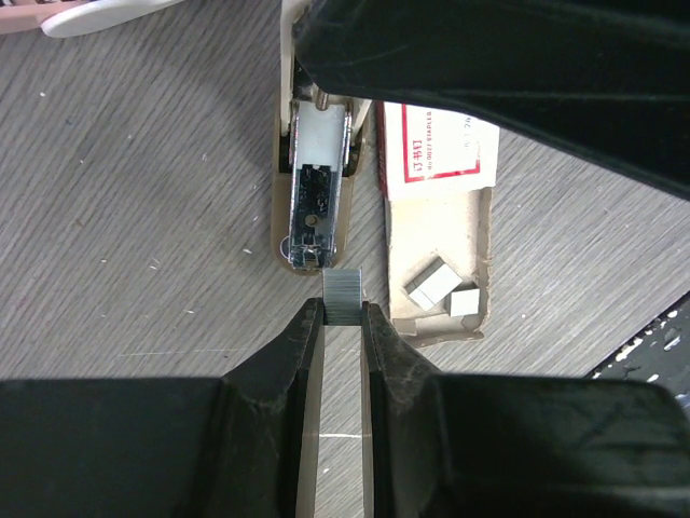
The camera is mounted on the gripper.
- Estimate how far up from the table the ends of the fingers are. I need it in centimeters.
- 2.1 cm.
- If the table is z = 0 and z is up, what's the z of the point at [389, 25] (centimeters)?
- 8.7 cm.
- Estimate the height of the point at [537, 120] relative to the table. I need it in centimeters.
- 8.9 cm.
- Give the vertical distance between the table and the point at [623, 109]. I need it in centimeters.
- 9.6 cm.
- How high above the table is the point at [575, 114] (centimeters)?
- 9.2 cm.
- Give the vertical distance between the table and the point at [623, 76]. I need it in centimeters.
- 9.8 cm.
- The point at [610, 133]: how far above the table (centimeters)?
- 9.5 cm.
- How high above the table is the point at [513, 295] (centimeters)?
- 0.0 cm.
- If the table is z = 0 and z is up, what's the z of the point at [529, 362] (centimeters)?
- 0.0 cm.
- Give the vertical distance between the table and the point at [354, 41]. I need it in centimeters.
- 8.2 cm.
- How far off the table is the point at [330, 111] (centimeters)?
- 2.4 cm.
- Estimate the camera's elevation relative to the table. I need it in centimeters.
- 14.7 cm.
